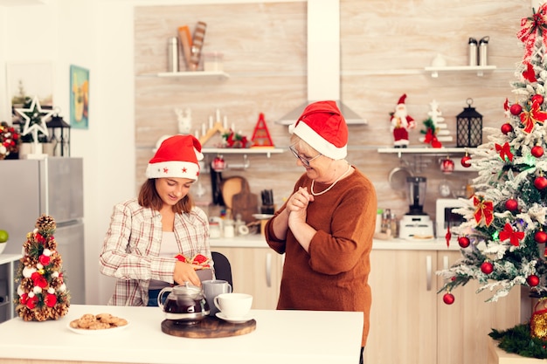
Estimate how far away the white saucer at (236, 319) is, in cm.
233.2
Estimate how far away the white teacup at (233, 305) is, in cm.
231.1
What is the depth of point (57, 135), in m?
4.711
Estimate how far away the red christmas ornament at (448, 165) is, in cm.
494.1
